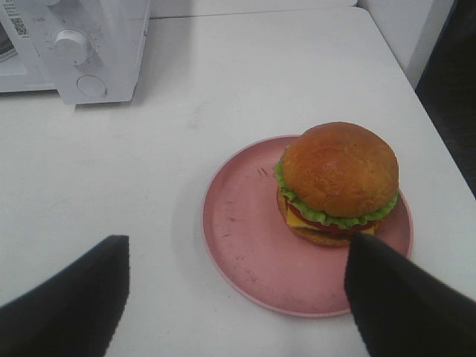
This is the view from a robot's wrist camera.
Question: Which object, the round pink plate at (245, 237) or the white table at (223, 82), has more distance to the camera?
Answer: the white table

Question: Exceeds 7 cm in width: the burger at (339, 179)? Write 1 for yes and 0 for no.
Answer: 1

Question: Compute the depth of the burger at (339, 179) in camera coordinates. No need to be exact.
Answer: 32 cm

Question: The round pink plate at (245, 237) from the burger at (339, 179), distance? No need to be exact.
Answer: 12 cm

